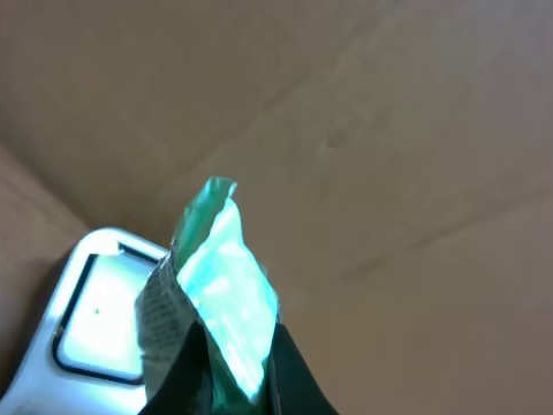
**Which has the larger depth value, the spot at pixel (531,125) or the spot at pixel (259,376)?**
The spot at pixel (531,125)

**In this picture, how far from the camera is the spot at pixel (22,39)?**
27.0 centimetres

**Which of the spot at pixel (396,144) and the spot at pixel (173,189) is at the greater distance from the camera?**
The spot at pixel (173,189)

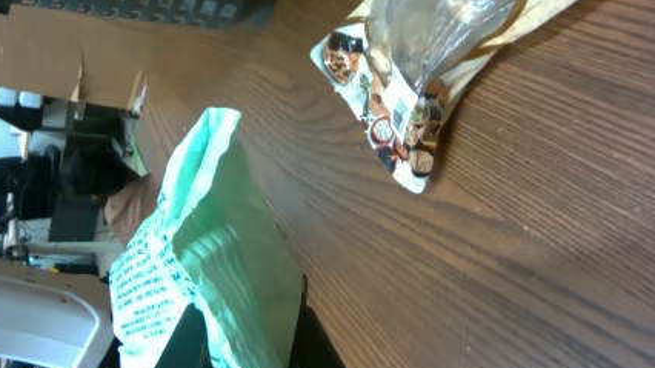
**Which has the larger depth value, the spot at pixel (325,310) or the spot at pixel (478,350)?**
The spot at pixel (325,310)

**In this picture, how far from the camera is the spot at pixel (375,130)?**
36.2 centimetres

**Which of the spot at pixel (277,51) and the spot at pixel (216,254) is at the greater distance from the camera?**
The spot at pixel (277,51)

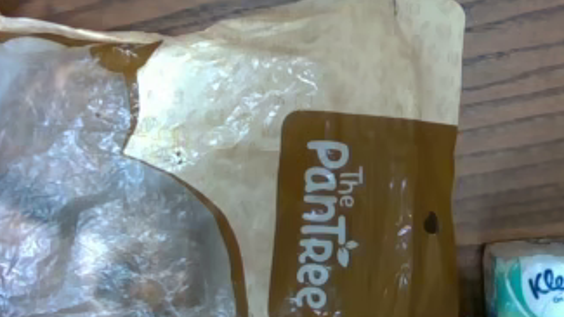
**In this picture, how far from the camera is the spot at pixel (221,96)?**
17.5 centimetres

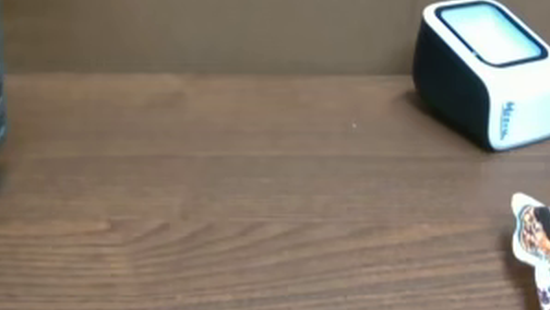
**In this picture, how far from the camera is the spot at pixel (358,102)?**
57.5 centimetres

